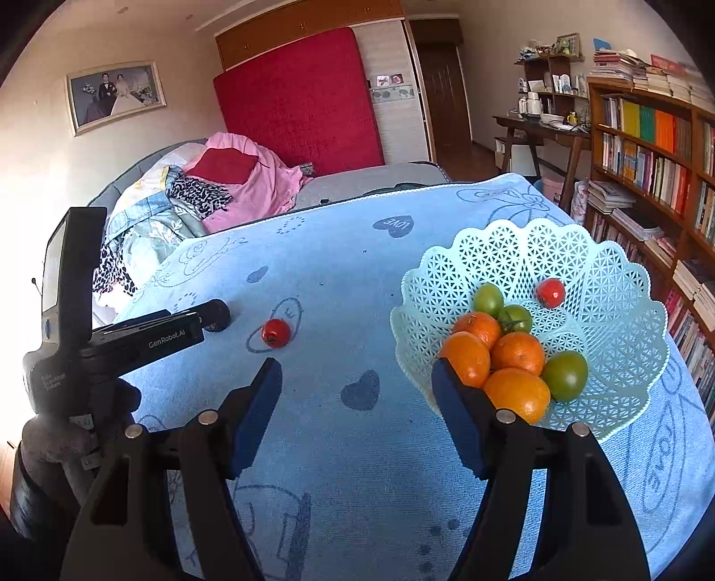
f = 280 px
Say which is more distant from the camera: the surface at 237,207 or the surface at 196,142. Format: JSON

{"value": "surface at 196,142"}

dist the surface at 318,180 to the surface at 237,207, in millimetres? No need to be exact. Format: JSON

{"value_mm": 1038}

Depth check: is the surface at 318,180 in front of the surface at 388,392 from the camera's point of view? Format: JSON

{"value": false}

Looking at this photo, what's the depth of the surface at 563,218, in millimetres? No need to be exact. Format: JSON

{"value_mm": 325}

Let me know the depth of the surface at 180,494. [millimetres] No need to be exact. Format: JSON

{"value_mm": 148}

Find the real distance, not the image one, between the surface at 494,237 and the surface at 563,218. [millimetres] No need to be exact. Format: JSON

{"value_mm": 212}

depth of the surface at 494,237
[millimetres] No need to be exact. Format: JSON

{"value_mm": 243}

